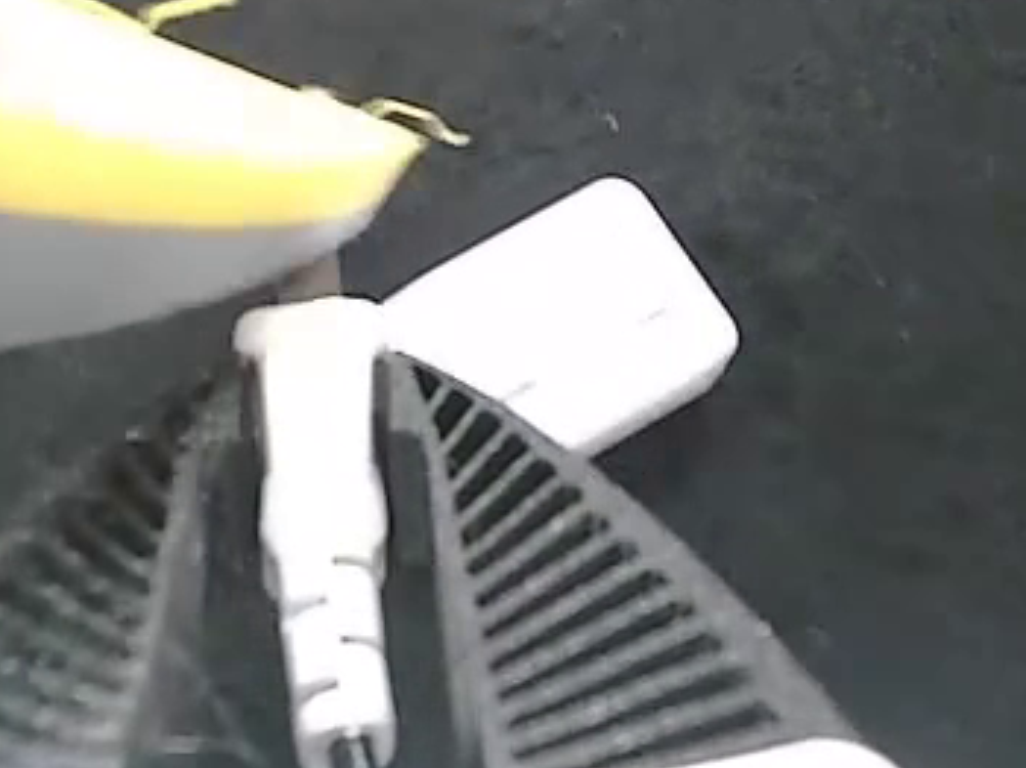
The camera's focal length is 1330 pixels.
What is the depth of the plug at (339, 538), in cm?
11.6
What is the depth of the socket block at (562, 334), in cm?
18.5
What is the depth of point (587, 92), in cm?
21.6
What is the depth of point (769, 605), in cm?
18.6
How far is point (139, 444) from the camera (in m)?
0.112
